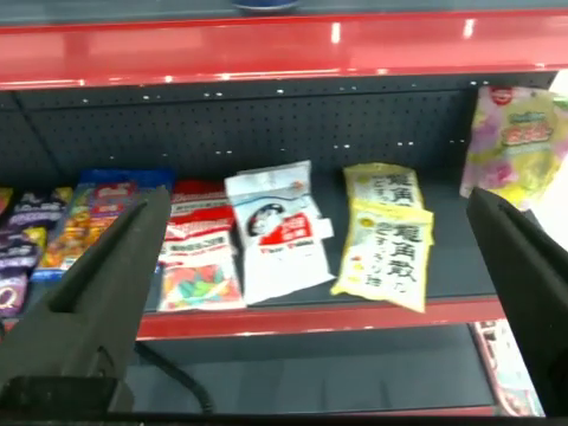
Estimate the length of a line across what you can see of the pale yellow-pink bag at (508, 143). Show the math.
True size ≈ 15.1 cm
Edges: (471, 135), (564, 156)
Size in the image = √((564 − 471)² + (156 − 135)²) = 95 px
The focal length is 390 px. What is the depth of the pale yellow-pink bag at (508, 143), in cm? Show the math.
Depth = focal length × true size / size in the image = 390 × 15.1 / 95 = 62.0 cm
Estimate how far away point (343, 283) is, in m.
0.579
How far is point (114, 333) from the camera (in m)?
0.087
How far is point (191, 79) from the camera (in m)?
0.281
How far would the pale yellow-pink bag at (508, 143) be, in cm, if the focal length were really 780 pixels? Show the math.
Depth = focal length × true size / size in the image = 780 × 15.1 / 95 = 124.0 cm
